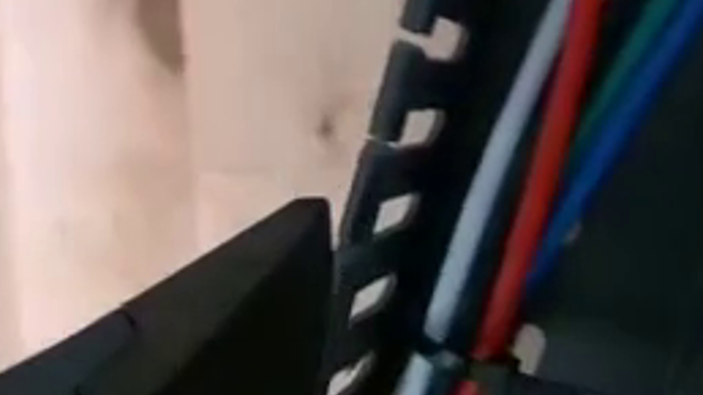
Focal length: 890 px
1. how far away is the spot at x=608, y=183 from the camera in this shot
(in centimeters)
~13.1 centimeters.
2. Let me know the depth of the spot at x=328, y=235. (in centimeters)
~11.3 centimeters.
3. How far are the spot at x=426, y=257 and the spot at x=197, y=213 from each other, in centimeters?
~6.2 centimeters.
